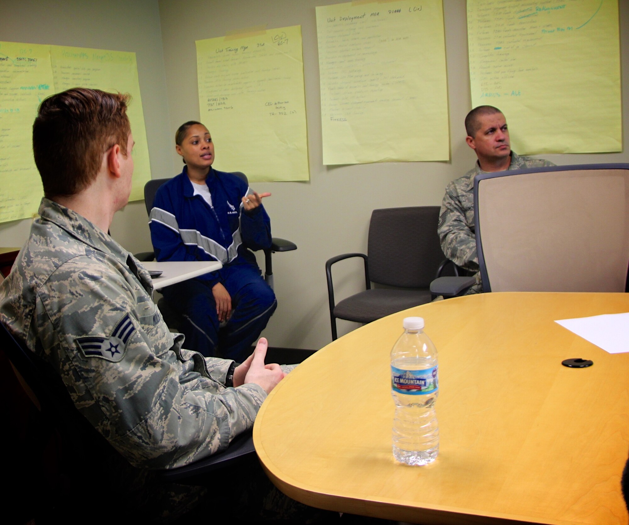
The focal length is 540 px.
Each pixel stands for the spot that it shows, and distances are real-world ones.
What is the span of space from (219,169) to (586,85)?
7.23ft

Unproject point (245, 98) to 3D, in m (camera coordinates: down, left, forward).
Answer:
(-1.04, 0.44, 3.46)

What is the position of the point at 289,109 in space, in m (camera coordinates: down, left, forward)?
(-0.94, 0.15, 3.36)

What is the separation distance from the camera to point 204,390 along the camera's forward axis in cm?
128

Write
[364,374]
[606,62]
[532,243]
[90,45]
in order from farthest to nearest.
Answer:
[90,45] → [606,62] → [532,243] → [364,374]

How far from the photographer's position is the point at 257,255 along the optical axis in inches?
142

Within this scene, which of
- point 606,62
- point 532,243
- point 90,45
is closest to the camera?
point 532,243

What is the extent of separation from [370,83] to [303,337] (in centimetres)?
163

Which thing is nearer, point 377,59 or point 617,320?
point 617,320

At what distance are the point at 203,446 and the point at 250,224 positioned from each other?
1931 mm

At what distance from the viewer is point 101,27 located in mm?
3268

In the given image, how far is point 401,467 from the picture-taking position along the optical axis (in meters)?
0.75

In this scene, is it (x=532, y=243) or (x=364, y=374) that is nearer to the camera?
(x=364, y=374)

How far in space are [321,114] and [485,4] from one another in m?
1.06

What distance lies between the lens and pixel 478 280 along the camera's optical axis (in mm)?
2436

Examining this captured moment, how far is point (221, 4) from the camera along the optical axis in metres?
3.45

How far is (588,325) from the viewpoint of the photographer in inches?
51.2

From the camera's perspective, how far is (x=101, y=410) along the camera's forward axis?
928 millimetres

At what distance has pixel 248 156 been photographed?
11.5ft

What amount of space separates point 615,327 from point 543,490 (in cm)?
73

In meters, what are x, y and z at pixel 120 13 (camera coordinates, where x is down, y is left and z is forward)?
(-1.55, 1.21, 3.39)

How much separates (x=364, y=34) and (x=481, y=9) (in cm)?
64

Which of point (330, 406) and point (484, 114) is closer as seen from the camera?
point (330, 406)
